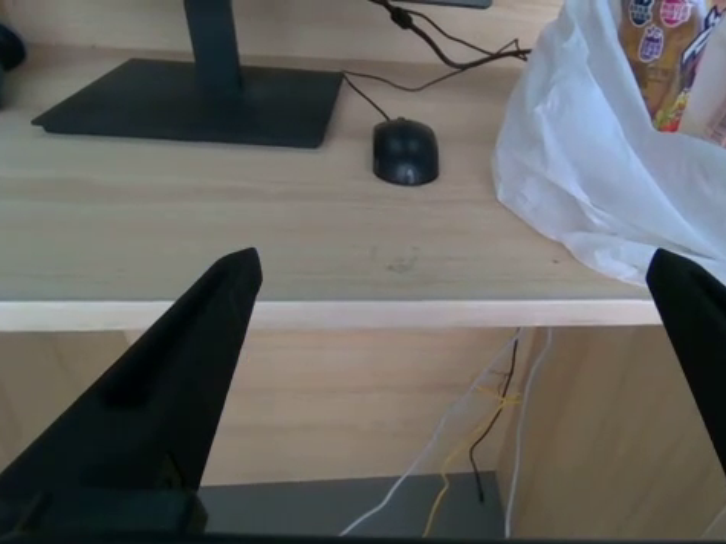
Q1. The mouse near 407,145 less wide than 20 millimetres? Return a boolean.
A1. False

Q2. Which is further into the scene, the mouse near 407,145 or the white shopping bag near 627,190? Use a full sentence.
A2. Of the mouse near 407,145 and the white shopping bag near 627,190, the more remote from the camera is the mouse.

